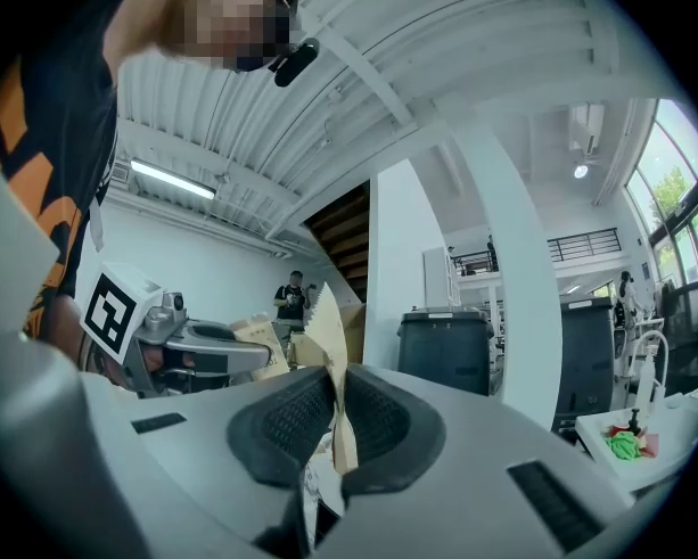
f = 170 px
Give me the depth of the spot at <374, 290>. 1.26 m
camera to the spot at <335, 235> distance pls 2.59 m
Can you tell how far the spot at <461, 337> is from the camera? 0.83 m
